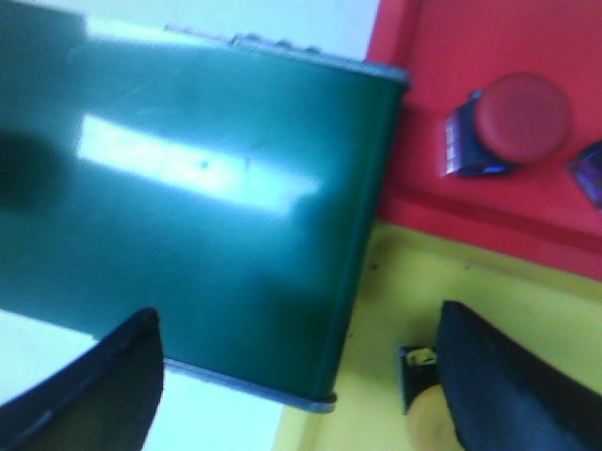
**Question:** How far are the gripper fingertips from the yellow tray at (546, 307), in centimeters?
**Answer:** 20.3

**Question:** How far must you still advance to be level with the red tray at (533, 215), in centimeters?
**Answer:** 15.1

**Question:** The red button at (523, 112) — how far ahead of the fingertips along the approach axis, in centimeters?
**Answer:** 9.6

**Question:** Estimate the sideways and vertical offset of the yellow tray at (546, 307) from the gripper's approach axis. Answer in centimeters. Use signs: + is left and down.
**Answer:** [-13.7, 7.1]

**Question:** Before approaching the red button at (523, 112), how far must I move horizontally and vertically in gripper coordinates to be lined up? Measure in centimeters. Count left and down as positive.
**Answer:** [-8.8, -4.3]

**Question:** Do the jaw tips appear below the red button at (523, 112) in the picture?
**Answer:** yes

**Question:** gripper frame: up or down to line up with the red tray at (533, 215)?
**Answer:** down

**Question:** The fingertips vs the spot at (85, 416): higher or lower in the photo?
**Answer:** higher

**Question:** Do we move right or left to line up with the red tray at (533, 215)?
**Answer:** right

